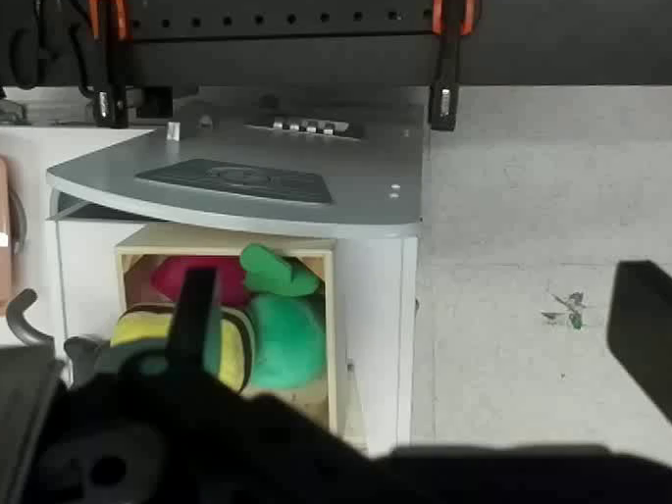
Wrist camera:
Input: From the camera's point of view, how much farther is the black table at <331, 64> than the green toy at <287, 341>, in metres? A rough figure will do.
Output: From the viewpoint, the black table at <331, 64> is farther than the green toy at <287, 341> by approximately 0.14 m.
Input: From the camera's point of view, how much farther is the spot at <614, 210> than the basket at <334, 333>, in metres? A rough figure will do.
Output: From the viewpoint, the spot at <614, 210> is farther than the basket at <334, 333> by approximately 0.81 m.
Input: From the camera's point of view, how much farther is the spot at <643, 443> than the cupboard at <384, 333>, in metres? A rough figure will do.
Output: From the viewpoint, the spot at <643, 443> is farther than the cupboard at <384, 333> by approximately 0.85 m.
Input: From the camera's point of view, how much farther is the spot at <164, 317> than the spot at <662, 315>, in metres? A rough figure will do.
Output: From the viewpoint, the spot at <164, 317> is farther than the spot at <662, 315> by approximately 0.25 m.
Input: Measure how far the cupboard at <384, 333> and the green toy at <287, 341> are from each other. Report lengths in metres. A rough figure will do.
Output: Taking depth into account, the cupboard at <384, 333> and the green toy at <287, 341> are 0.08 m apart.
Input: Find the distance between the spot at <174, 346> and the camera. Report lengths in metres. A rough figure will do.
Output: Looking through the camera, the spot at <174, 346> is about 0.12 m away.
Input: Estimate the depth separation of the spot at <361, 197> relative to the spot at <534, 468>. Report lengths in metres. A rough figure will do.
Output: The difference in camera distance, the spot at <361, 197> minus the spot at <534, 468>, is 0.38 m.
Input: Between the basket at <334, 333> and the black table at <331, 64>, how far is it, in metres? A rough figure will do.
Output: In the real scene, the black table at <331, 64> and the basket at <334, 333> are separated by 0.23 m, point to point.
